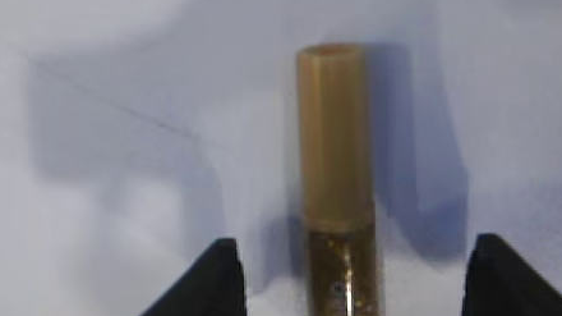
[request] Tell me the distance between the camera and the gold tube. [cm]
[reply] about 11.7 cm
